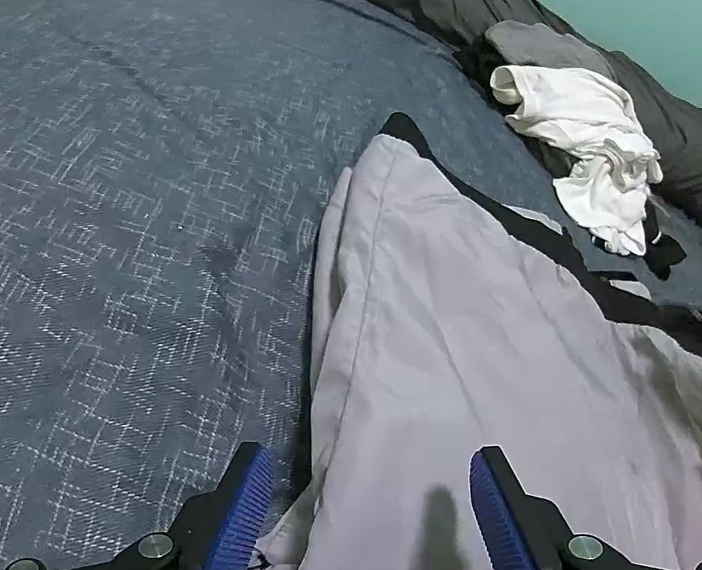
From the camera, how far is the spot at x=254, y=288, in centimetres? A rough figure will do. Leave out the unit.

21

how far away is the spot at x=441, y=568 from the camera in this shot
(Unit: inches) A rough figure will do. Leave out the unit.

5

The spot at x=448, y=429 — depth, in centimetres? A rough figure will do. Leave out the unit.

16

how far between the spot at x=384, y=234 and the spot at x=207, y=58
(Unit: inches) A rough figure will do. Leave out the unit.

10

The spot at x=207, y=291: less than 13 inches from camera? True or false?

True.

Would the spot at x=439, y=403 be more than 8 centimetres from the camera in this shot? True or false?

True.

